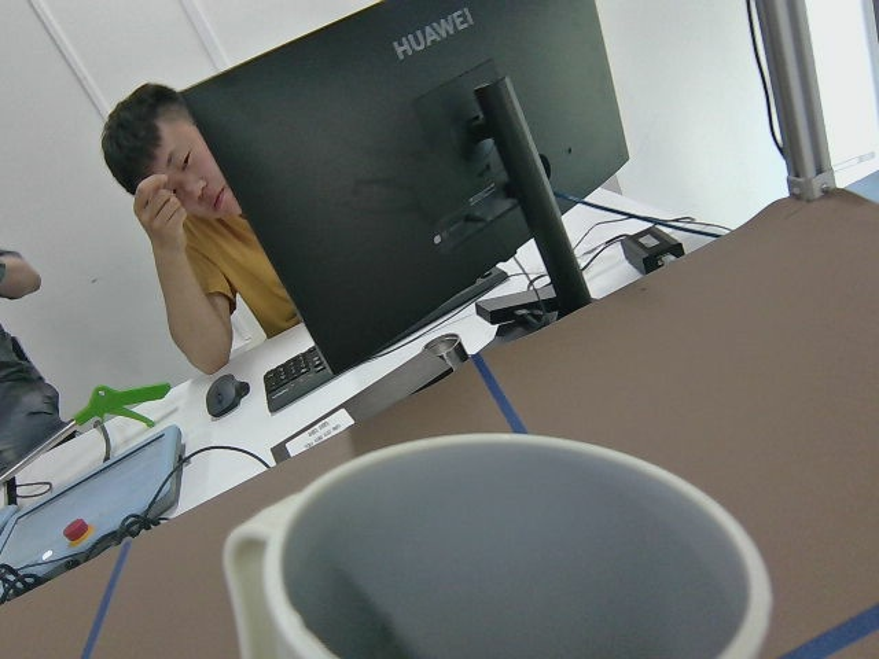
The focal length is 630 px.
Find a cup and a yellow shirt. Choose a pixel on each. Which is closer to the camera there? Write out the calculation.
Cup: pixel (462, 545), depth: about 15.0 cm
Yellow shirt: pixel (230, 264), depth: about 132.6 cm
Depths: 15.0 < 132.6
Answer: cup
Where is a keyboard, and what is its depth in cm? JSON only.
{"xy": [294, 378], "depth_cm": 103.3}
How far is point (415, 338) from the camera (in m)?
1.014
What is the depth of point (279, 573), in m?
0.117
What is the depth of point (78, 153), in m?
2.193
